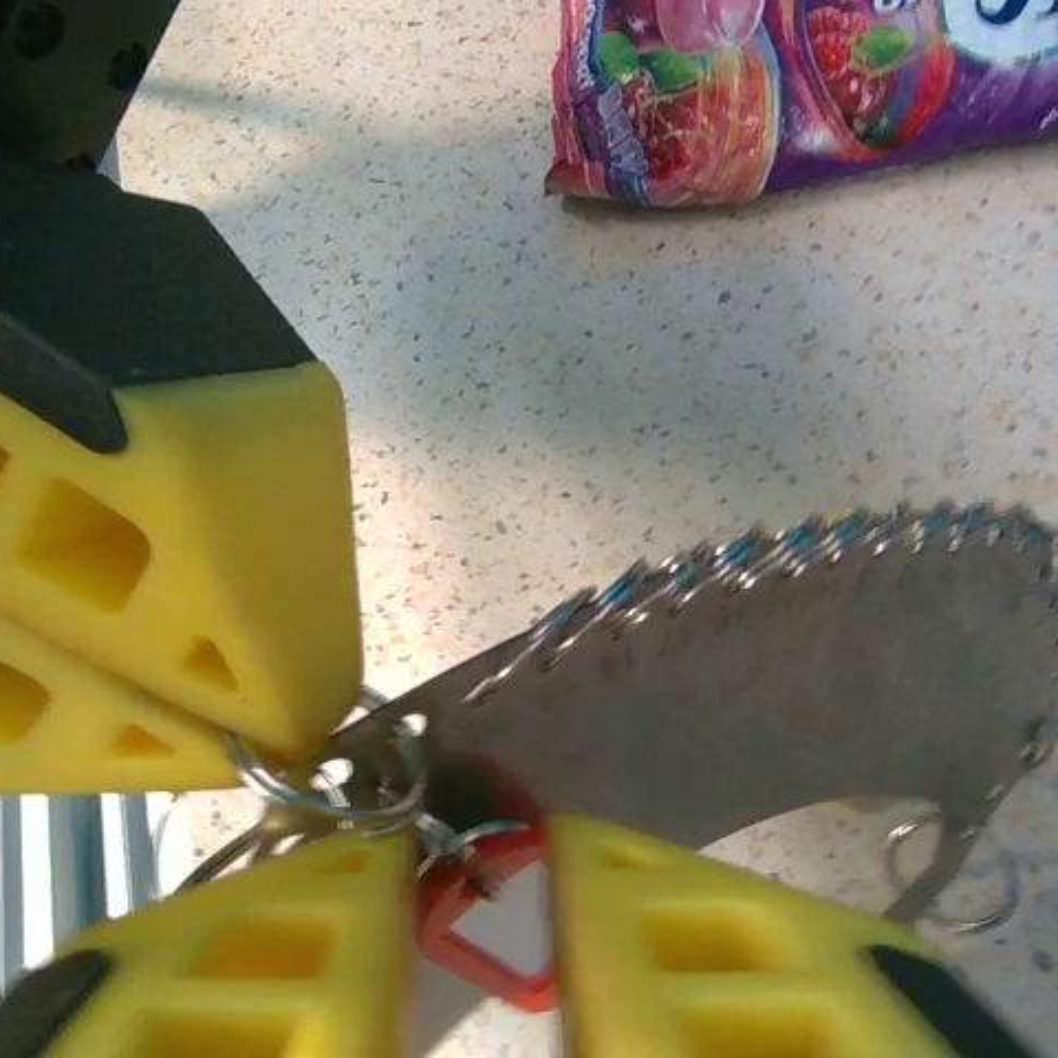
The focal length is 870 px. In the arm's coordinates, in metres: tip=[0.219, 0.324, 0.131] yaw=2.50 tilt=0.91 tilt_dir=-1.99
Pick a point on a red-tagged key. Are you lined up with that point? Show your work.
Red-tagged key: pixel (492, 942)
Going straight down, the gripper lands at: (481, 858)
Gap right in the image: about -0.001 m
Gap up in the image: about -0.008 m
Image right, in the arm's axes = (cos(yaw), sin(yaw)) = (cos(2.50), sin(2.50)) = (-0.801, 0.598)
Image up, in the arm's axes = (-sin(yaw), cos(yaw)) = (-0.598, -0.801)
Move = gap right * image right + gap up * image up = -0.001 * (-0.801, 0.598) + (-0.008) * (-0.598, -0.801) = (0.006, 0.006) m
New position = tip + move = (0.219, 0.324) + (0.006, 0.006) = (0.225, 0.330) m
Length of the move = sqrt(0.006^2 + 0.006^2) = 0.008 m
Lined up (within 0.02 m)? 0.008 < 0.02, so yes
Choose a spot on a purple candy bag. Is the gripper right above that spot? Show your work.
Purple candy bag: pixel (688, 100)
Going straight down, the gripper lands at: (481, 858)
Gap right in the image: about 0.039 m
Gap up in the image: about 0.207 m
Image right, in the arm's axes = (cos(yaw), sin(yaw)) = (cos(2.50), sin(2.50)) = (-0.801, 0.598)
Image up, in the arm's axes = (-sin(yaw), cos(yaw)) = (-0.598, -0.801)
Move = gap right * image right + gap up * image up = 0.039 * (-0.801, 0.598) + 0.207 * (-0.598, -0.801) = (-0.155, -0.142) m
New position = tip + move = (0.219, 0.324) + (-0.155, -0.142) = (0.064, 0.182) m
Length of the move = sqrt((-0.155)^2 + (-0.142)^2) = 0.210 m
Lined up (within 0.02 m)? 0.210 >= 0.02, so no
